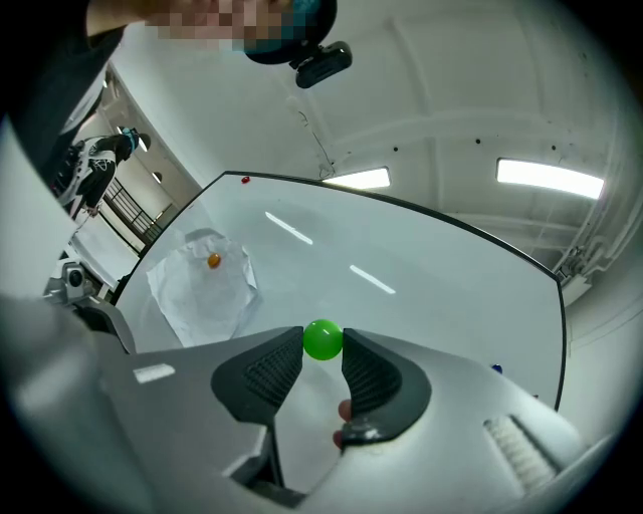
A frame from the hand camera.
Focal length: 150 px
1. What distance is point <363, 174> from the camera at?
about 141.6 centimetres
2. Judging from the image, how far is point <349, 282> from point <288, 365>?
about 15.5 centimetres
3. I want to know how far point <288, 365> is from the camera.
about 8.4 centimetres
